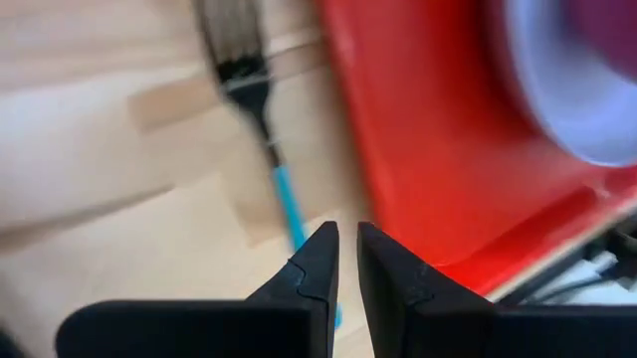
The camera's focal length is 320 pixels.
Query: lateral/vertical alignment correction for the teal handle seen at [282, 174]
[cm]
Result: left by 3.1, up by 0.1
Query: Please say whether the teal-handled fork seen at [226, 16] lies to the right of the robot's hand. (yes/no)
Result: No.
Query: Approach-axis distance from fingertips to the teal handle seen at [282, 174], please. [cm] Leave out the unit.
Result: 6.5
